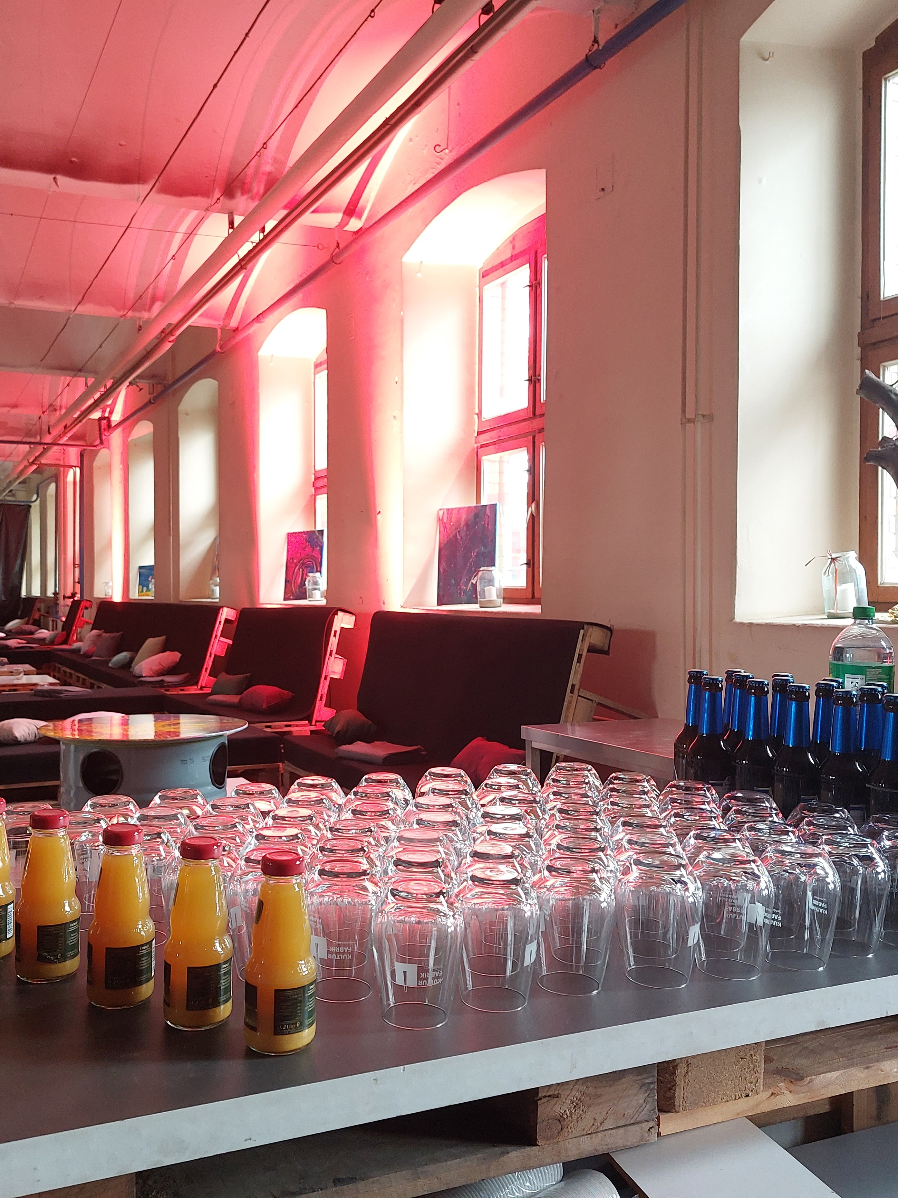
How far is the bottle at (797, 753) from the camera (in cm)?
147.1
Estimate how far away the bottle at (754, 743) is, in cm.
162.5
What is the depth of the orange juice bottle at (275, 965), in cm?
90.3
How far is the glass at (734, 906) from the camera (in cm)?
109.2
